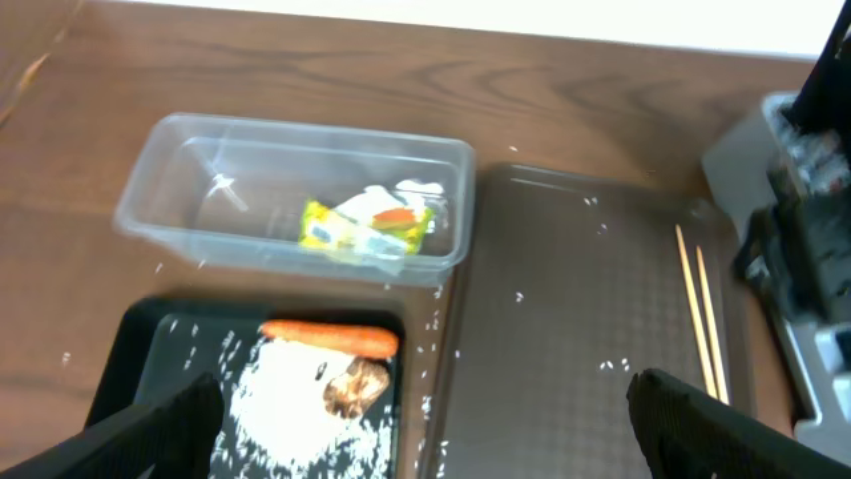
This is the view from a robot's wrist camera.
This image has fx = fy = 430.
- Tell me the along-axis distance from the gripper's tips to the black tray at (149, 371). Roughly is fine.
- about 25 cm
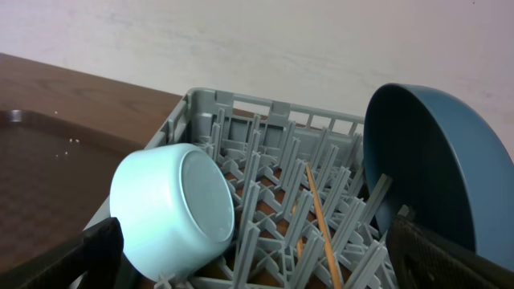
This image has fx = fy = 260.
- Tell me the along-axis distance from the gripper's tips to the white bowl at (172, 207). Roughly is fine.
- about 7 cm
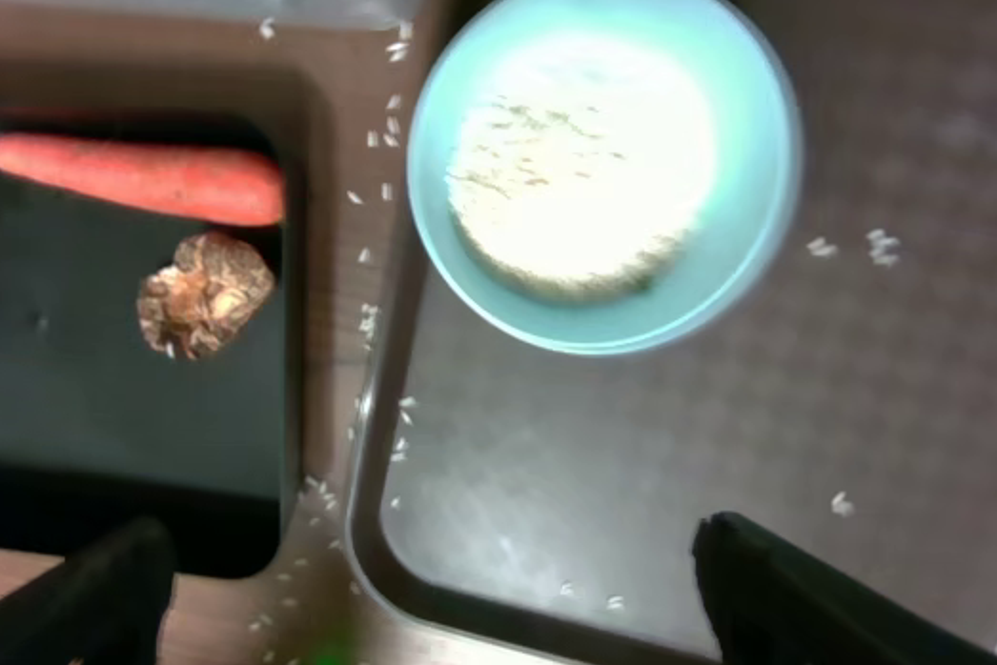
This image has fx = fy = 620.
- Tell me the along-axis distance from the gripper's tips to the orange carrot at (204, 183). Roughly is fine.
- about 16 cm
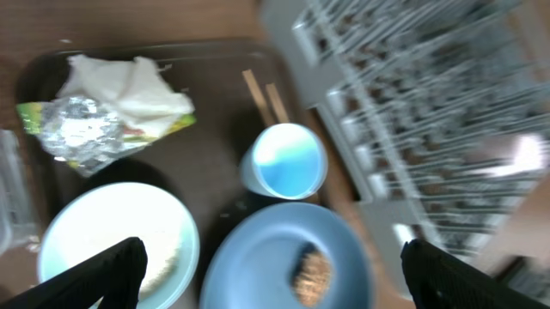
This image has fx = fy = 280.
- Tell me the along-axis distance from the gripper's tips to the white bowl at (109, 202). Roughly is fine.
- about 14 cm
